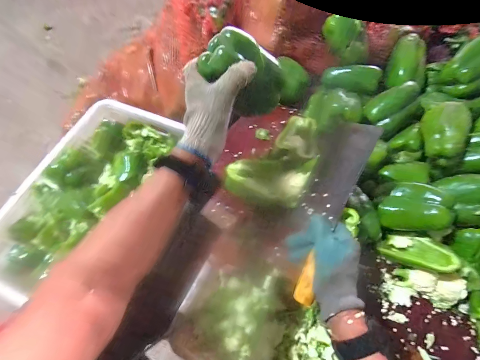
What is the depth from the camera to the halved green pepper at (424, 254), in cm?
38.1
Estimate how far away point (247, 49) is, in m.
0.307
